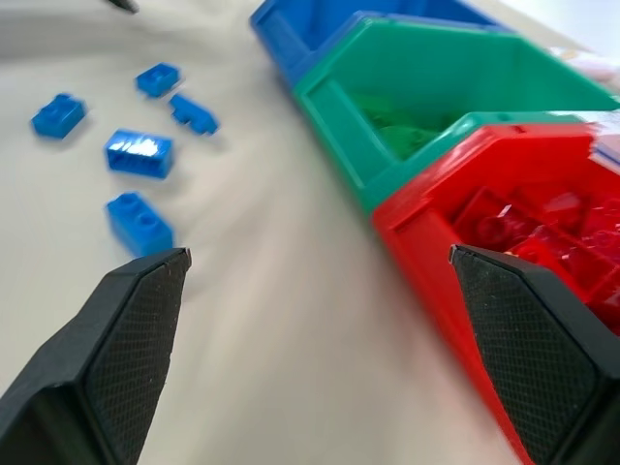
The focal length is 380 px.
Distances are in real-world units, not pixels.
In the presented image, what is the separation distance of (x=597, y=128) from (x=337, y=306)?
0.537ft

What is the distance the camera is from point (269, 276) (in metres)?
0.19

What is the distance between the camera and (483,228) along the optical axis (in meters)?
0.19

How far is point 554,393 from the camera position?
0.06m

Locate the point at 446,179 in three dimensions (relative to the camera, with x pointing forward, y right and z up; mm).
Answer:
(170, 63, 23)

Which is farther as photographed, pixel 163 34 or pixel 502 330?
pixel 163 34

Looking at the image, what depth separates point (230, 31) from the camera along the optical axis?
36.6cm

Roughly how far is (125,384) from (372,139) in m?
0.18

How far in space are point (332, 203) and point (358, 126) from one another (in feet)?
0.15

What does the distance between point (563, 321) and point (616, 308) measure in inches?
5.36

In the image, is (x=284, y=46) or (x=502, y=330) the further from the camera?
(x=284, y=46)

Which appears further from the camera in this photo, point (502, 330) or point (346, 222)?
point (346, 222)

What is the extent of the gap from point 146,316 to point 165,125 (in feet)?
0.68

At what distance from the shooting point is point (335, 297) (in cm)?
18.4

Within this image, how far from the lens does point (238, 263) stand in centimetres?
18.9

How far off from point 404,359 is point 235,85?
23.9 cm

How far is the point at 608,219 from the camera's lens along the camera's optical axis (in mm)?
193

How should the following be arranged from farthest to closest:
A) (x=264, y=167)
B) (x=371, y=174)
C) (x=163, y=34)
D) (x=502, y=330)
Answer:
1. (x=163, y=34)
2. (x=264, y=167)
3. (x=371, y=174)
4. (x=502, y=330)

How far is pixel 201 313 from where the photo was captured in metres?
0.17

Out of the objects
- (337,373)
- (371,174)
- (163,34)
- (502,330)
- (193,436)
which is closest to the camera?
(502,330)

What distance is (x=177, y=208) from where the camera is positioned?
8.13 inches

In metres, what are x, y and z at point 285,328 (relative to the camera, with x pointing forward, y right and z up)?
(0.169, -0.008, -0.043)

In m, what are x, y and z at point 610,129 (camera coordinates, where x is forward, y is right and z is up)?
(0.200, 0.162, 0.054)
